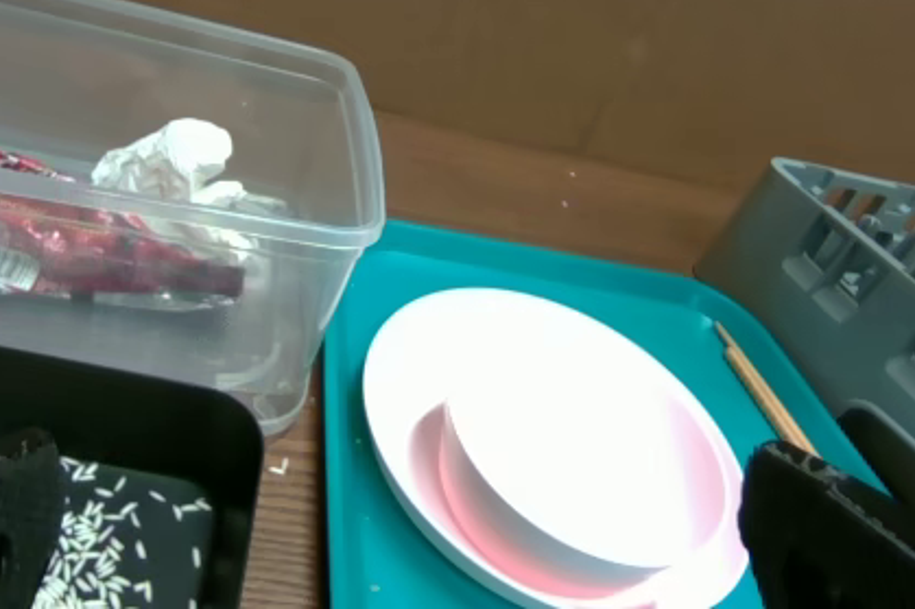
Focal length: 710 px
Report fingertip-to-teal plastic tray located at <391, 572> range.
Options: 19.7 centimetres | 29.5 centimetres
19.7 centimetres
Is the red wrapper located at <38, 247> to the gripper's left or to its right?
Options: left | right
left
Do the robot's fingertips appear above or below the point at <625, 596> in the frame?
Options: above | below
above
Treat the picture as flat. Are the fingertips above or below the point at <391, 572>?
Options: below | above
above
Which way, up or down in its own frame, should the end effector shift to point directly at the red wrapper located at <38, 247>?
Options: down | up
down
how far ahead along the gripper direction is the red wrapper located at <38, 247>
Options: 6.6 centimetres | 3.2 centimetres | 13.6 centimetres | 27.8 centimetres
13.6 centimetres
